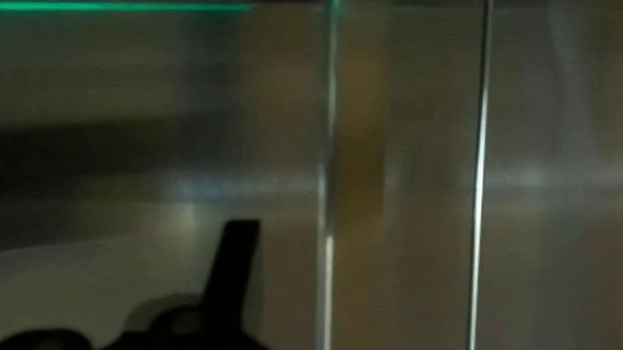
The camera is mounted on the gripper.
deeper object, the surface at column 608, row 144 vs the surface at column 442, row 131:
the surface at column 608, row 144
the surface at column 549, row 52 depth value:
29.1 cm
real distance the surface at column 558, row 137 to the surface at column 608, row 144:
3.4 cm
